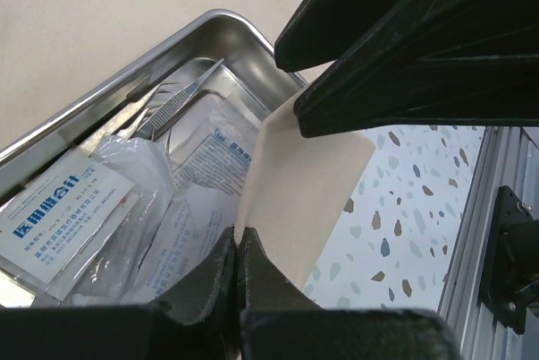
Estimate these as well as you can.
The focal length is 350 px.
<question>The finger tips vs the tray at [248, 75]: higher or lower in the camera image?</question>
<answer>lower</answer>
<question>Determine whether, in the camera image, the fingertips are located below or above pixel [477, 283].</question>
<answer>above</answer>
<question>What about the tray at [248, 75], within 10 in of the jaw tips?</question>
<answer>yep</answer>
